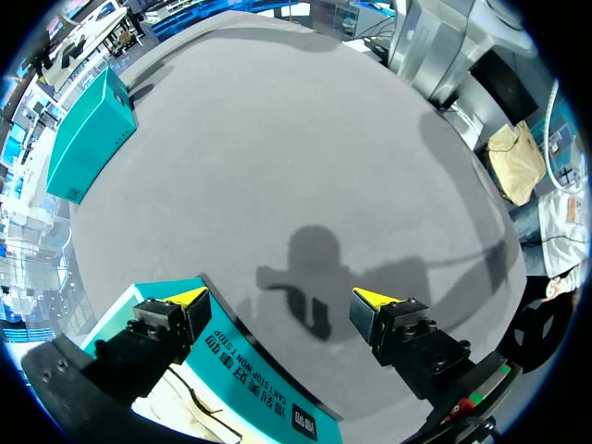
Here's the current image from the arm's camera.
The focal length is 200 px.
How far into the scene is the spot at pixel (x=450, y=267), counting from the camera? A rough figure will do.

25 cm, roughly.

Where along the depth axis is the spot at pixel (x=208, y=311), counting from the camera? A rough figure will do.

It's roughly 10 cm from the lens.

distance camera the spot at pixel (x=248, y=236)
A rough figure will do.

Roughly 28 cm from the viewpoint.

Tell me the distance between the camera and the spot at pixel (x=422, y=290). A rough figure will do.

The spot at pixel (x=422, y=290) sits about 25 cm away.

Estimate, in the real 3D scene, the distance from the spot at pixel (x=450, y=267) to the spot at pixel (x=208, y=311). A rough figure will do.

My estimate is 37 cm.

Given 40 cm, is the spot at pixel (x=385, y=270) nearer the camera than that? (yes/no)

Yes

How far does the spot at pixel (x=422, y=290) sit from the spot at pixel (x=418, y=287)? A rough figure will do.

Roughly 1 cm in a straight line.

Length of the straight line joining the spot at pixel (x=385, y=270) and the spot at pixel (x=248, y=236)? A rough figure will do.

About 21 cm.

